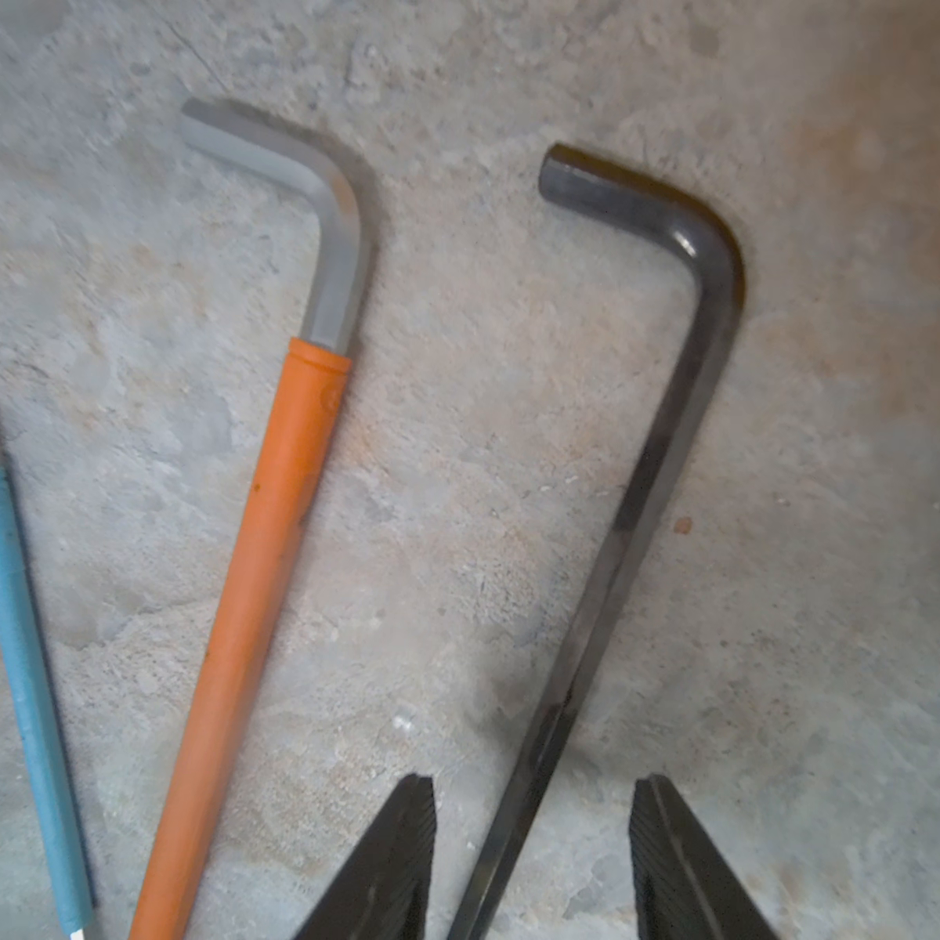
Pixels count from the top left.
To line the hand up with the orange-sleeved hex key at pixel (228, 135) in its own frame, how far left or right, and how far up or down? Left: 6.2 cm, then up: 10.0 cm.
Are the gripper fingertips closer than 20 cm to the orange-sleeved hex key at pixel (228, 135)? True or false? True.
